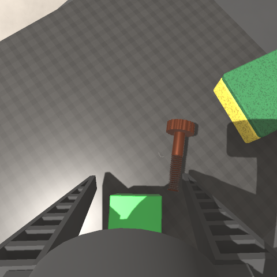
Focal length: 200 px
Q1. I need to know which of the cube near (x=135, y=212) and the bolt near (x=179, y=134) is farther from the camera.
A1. bolt

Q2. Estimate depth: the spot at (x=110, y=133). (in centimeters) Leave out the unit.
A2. 18.8

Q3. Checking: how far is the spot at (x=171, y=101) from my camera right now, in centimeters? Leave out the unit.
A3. 19.2

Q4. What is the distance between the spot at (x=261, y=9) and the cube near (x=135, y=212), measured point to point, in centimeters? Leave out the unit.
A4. 24.6

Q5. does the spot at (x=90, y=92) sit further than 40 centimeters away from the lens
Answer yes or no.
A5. no

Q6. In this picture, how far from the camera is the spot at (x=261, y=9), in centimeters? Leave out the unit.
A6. 21.2

